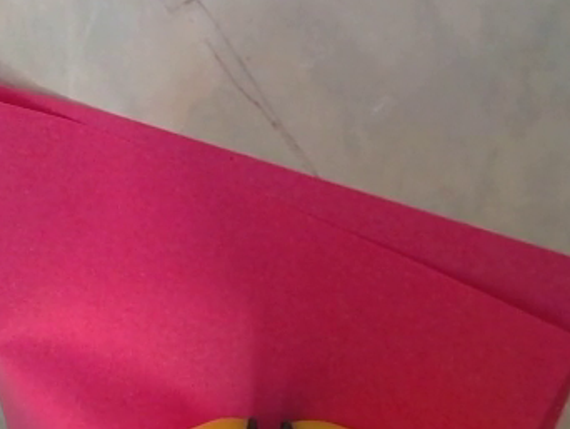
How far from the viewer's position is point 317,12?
0.061 meters

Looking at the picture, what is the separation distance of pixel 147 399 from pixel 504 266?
0.062 meters

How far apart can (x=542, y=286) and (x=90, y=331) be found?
0.222 ft

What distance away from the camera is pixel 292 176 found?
7.0 cm

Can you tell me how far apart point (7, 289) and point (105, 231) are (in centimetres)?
3.0

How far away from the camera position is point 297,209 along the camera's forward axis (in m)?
0.071

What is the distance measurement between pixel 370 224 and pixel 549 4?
0.089 ft

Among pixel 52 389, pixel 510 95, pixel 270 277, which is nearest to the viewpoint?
pixel 510 95

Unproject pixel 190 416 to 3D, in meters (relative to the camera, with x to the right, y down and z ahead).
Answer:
(-0.014, 0.030, 0.098)

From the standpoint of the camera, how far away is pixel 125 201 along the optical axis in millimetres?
84

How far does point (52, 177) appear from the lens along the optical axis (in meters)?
0.089

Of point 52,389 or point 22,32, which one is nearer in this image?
point 22,32

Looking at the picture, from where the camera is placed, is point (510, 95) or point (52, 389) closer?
point (510, 95)

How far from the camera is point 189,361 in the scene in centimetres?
9.3

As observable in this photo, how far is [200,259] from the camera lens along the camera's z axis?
3.23 inches

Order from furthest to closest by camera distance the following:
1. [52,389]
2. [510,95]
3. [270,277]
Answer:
[52,389] > [270,277] > [510,95]

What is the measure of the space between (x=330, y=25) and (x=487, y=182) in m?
0.020

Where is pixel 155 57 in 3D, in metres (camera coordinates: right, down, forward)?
(-0.014, -0.017, 0.072)

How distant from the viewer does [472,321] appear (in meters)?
0.067

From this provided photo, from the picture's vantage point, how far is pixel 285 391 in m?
0.086

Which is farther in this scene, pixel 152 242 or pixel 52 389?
pixel 52 389

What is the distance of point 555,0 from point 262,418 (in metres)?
0.065

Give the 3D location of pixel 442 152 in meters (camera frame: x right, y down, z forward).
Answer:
(0.015, -0.006, 0.061)
